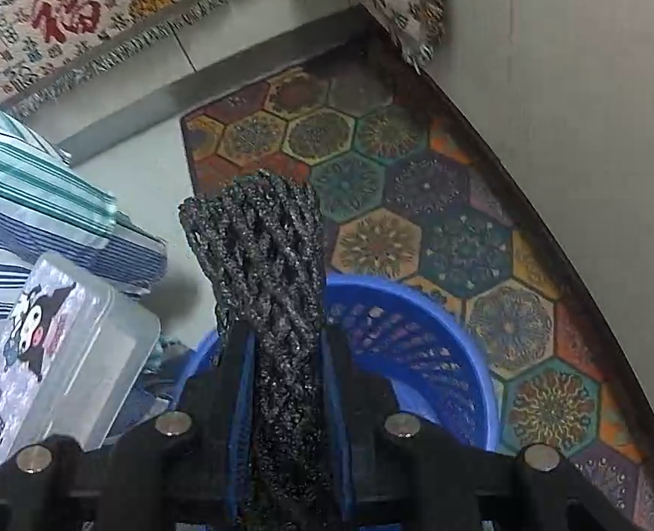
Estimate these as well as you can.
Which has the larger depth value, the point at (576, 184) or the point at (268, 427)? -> the point at (576, 184)
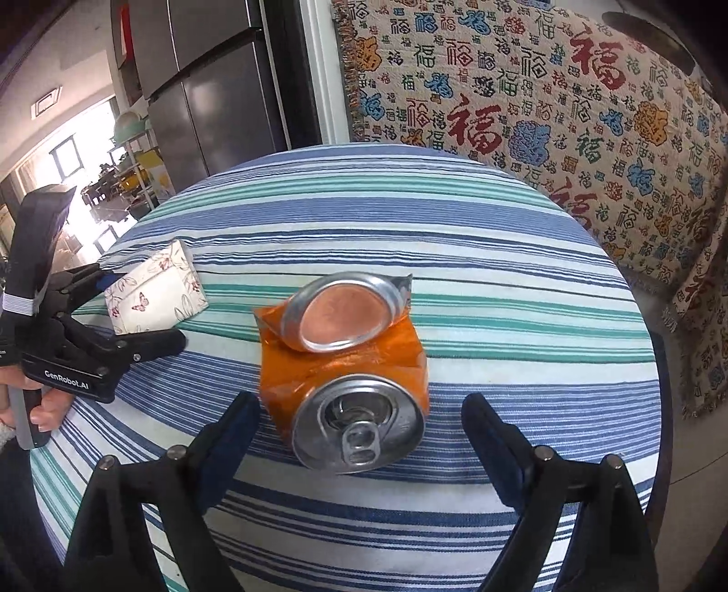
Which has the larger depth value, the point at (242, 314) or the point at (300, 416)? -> the point at (242, 314)
